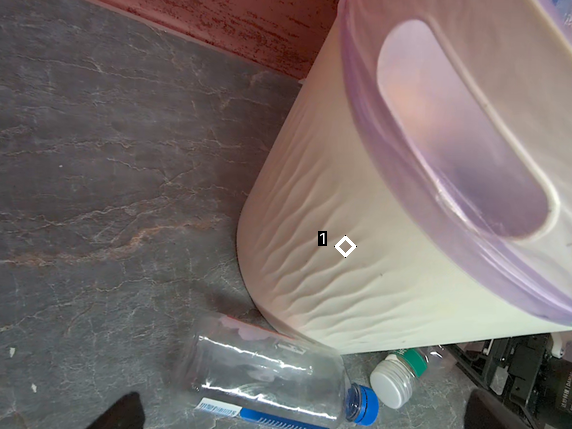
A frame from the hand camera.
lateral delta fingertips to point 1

right: 2.7 cm

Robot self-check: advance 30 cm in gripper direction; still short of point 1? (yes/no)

no

